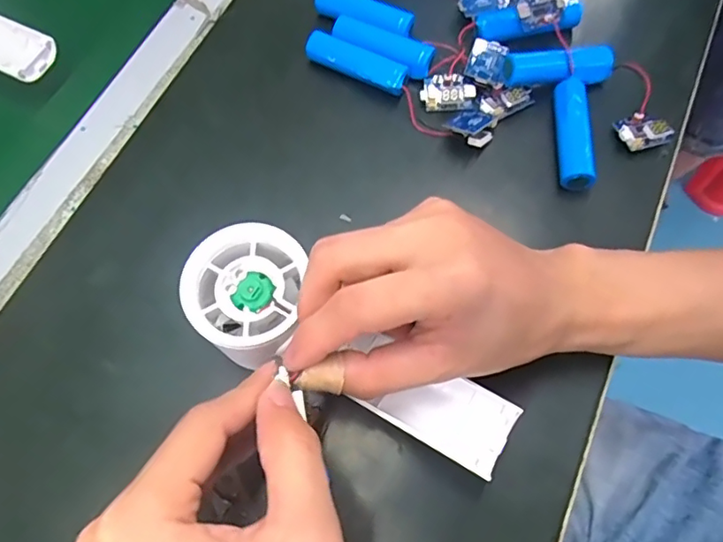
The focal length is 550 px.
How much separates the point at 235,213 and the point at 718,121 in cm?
67.0

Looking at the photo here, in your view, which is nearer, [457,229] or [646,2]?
[457,229]

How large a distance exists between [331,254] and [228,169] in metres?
0.148

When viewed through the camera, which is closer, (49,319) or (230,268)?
(230,268)

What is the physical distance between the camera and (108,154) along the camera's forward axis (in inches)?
13.36

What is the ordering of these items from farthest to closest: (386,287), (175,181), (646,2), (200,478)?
1. (646,2)
2. (175,181)
3. (386,287)
4. (200,478)

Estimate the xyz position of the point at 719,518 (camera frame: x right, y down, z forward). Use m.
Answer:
(0.234, 0.162, 0.360)

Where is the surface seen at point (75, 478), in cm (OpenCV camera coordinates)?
(-13.7, 10.0, 26.5)

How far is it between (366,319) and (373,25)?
23.0 cm

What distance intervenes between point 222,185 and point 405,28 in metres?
0.153

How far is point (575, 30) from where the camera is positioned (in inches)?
14.13

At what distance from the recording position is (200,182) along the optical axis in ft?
1.073

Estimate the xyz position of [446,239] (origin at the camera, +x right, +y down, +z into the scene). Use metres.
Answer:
(0.032, -0.012, 0.209)

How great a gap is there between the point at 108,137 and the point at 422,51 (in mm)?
202

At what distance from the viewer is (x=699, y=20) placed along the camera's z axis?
36.6 centimetres

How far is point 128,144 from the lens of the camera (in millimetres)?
341

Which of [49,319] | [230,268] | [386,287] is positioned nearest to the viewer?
[386,287]

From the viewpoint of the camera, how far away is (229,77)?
35.9 centimetres

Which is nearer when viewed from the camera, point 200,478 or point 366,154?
point 200,478

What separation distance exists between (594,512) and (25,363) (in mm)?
361

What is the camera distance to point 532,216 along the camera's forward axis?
32.3 centimetres

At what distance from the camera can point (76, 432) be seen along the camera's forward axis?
274 mm

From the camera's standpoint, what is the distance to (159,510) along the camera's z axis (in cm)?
16.6
